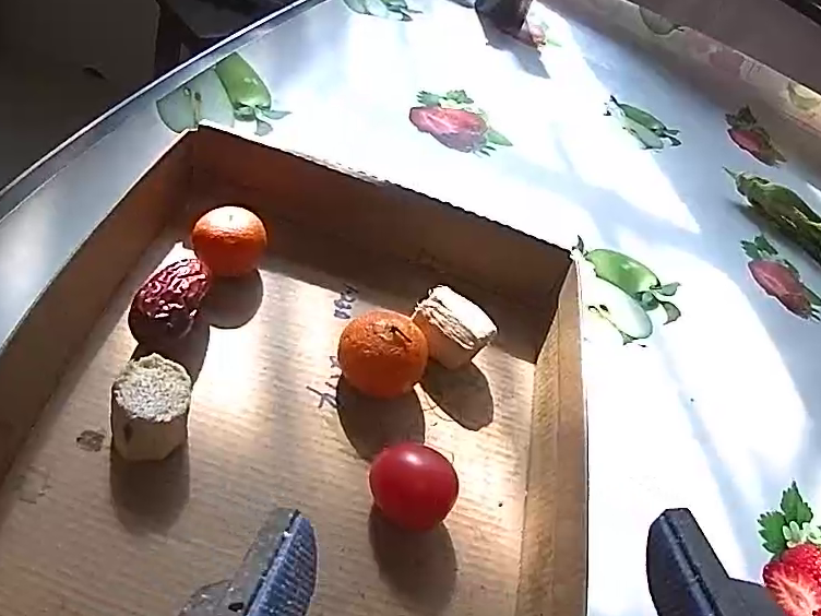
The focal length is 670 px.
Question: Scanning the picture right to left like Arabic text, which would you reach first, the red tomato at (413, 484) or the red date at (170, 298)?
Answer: the red tomato

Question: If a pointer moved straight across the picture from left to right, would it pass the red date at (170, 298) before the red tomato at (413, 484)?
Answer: yes

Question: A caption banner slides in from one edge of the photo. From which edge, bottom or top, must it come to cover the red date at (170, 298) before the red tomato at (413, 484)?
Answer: top

